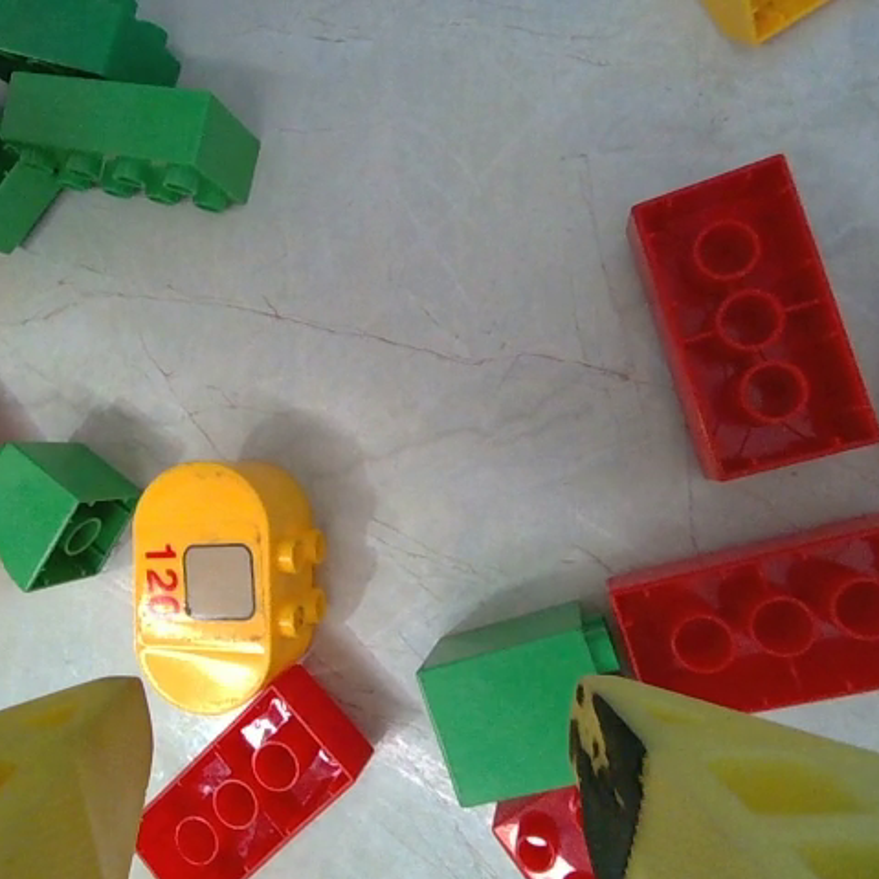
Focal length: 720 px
longest dimension the long red lego at (766, 371)
Answer: 63 mm
Does the width of the yellow lego at (228, 545) exceed 36 mm? Answer yes or no.
Answer: Yes
Give me the depth of the long red lego at (766, 371).
Answer: 153 mm
